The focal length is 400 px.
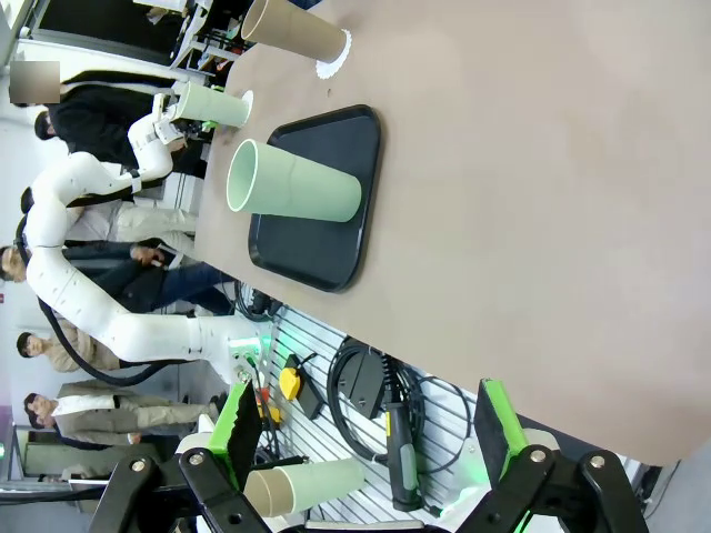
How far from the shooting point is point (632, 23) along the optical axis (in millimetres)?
251

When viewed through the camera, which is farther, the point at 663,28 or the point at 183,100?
the point at 183,100

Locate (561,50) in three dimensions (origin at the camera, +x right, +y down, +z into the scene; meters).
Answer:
(0.198, -0.220, 0.312)

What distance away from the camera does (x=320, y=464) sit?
669 mm

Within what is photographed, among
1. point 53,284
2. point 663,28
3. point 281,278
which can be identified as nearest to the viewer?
point 663,28

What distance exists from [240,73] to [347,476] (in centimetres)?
100.4

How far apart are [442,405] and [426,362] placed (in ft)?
0.640

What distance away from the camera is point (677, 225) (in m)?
0.237

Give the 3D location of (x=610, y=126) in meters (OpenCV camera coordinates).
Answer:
(0.217, -0.129, 0.281)

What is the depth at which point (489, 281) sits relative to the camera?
1.225ft

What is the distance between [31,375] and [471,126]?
4.881m

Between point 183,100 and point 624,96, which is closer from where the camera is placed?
point 624,96

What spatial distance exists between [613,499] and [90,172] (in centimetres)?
119.0

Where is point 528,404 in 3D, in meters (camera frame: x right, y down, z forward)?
(0.153, 0.114, 0.328)

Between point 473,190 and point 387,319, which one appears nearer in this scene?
point 473,190

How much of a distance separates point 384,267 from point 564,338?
23.6 cm

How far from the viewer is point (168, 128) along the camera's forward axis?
0.932 metres

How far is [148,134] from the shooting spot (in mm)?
982

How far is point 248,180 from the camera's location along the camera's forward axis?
1.597 feet

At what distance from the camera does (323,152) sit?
1.997 feet

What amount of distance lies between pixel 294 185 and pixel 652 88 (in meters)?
0.386

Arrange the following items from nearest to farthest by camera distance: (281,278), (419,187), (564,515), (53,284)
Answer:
(564,515), (419,187), (281,278), (53,284)

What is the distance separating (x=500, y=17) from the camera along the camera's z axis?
14.37 inches
